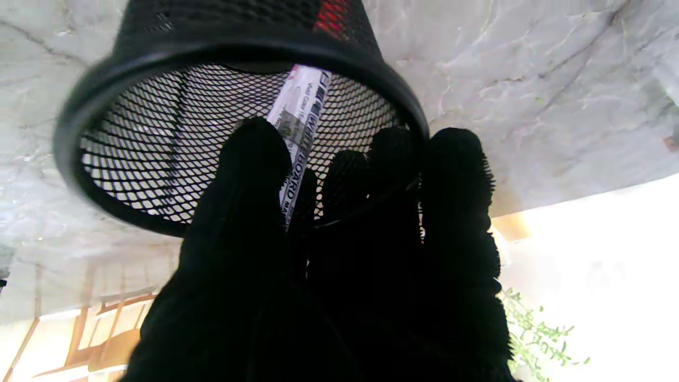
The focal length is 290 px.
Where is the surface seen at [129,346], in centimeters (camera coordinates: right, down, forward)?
(-35.0, 26.1, 49.7)

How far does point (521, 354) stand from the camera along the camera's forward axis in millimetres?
368

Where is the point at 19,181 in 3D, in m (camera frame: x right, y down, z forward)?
(-0.232, -0.010, 0.211)

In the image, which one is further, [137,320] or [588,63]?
[137,320]

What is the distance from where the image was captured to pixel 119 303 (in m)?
0.570

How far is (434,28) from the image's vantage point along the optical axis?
0.155 metres

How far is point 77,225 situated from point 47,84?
192mm

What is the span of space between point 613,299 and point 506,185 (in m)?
0.211

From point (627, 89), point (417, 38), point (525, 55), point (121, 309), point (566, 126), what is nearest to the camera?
point (417, 38)

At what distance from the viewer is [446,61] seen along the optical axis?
0.175 m

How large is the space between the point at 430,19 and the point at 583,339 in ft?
1.440

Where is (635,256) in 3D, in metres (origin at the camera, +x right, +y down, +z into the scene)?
(0.409, 0.083, 0.383)

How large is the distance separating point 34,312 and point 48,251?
38.8 centimetres

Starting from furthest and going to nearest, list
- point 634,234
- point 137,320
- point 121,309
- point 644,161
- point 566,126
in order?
point 121,309 → point 137,320 → point 634,234 → point 644,161 → point 566,126

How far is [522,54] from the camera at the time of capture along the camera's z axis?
0.584ft

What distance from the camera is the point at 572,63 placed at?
19.2 centimetres

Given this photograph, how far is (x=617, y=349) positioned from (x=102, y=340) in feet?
2.631

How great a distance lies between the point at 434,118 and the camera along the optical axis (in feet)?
0.724

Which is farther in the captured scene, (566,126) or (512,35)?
(566,126)

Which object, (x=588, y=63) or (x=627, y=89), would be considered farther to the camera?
(x=627, y=89)

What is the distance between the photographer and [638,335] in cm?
34.7

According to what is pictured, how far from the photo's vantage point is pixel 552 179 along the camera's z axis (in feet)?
1.178

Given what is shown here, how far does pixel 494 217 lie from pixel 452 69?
13.75 inches
